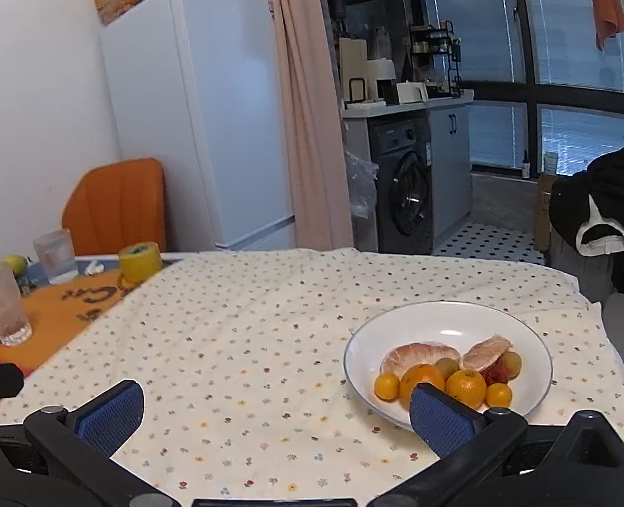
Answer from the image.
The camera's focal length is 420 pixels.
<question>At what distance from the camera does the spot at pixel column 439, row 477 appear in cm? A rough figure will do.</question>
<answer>Its depth is about 6 cm.</answer>
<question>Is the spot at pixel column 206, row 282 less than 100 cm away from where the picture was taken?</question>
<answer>Yep.</answer>
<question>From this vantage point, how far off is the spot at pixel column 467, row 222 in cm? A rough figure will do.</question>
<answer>282 cm from the camera.</answer>
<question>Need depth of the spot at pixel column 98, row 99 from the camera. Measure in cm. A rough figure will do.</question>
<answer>I'd say 135 cm.</answer>
